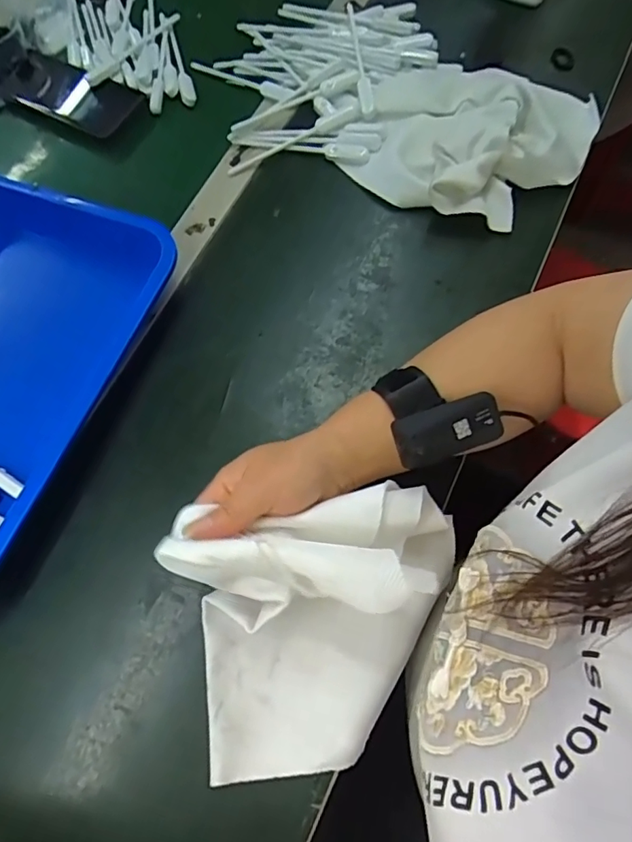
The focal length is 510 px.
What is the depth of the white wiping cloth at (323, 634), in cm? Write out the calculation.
Edge pixels: (340, 495), (338, 772)
True size ≈ 17.9 cm
Apparent size = √((340 − 338)² + (772 − 495)²) = 277 px
Depth = focal length × true size / apparent size = 510 × 17.9 / 277 = 33.0 cm
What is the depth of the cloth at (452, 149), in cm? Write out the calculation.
Edge pixels: (372, 93), (587, 156)
True size ≈ 21.9 cm
Apparent size = √((587 − 372)² + (156 − 93)²) = 224 px
Depth = focal length × true size / apparent size = 510 × 21.9 / 224 = 49.9 cm
